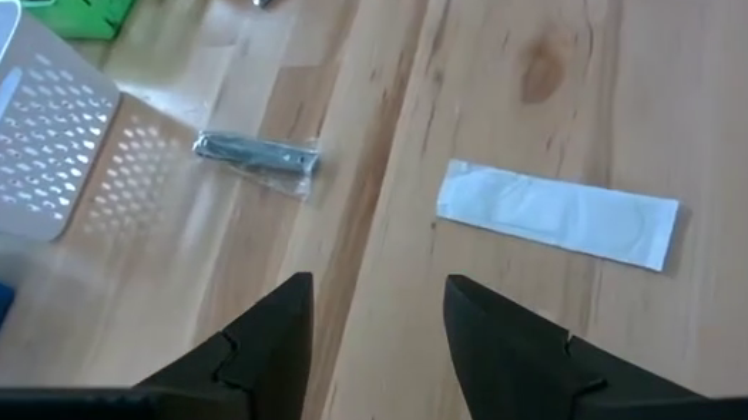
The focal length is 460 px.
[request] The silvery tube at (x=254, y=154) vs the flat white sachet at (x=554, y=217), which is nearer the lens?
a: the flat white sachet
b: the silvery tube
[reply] a
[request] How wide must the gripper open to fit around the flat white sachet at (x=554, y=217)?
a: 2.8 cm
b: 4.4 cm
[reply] a
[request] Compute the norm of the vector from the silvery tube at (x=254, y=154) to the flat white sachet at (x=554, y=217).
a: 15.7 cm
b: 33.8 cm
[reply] a
